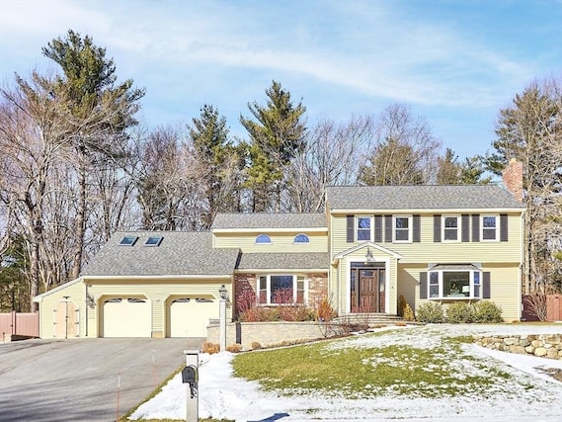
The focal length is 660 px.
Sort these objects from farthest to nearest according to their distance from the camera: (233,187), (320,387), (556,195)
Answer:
(233,187), (556,195), (320,387)

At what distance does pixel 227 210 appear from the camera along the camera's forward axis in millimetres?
47440

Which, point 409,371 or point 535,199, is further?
point 535,199

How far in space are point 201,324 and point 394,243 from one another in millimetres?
9568

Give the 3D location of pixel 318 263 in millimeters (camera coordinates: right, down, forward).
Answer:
(1791, 2498, 31483)

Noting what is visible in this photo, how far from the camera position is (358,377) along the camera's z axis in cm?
1605

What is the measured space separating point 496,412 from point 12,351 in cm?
1851

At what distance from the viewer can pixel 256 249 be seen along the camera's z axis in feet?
109

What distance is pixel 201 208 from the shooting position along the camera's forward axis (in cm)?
4722

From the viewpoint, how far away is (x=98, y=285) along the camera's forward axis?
30.5 m

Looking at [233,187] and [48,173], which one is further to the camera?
[233,187]

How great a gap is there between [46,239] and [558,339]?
31430 millimetres

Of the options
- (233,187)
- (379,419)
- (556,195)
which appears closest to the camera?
(379,419)

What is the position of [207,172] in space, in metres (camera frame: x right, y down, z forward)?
(-5.09, -2.68, 45.94)

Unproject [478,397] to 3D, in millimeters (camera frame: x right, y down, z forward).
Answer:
(4224, 3992, 14106)

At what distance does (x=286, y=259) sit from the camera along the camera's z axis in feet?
105

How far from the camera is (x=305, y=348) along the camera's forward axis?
2086 centimetres

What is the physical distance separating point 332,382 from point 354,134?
34.9 metres

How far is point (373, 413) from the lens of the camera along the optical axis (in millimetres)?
13303

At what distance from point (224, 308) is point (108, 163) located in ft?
73.7

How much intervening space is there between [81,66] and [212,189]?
40.1 feet

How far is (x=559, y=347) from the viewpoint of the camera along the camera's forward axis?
60.2 ft

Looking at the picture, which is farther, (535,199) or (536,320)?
(535,199)
